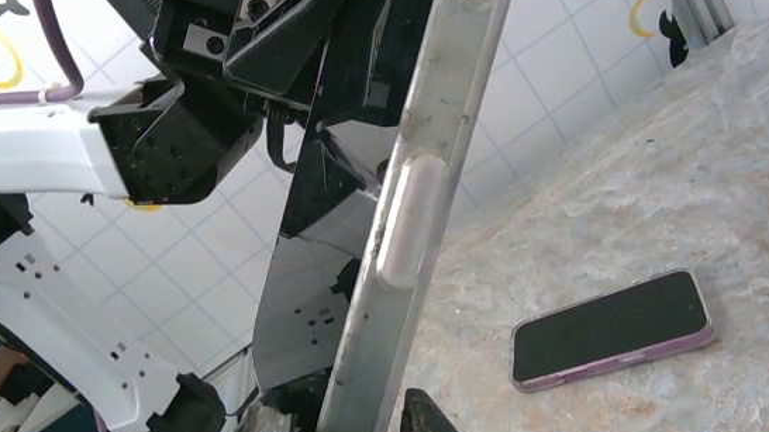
> How far is the purple-edged phone from where the picture was taken?
395 mm
> Can u tell how long the purple-edged phone is
145 mm
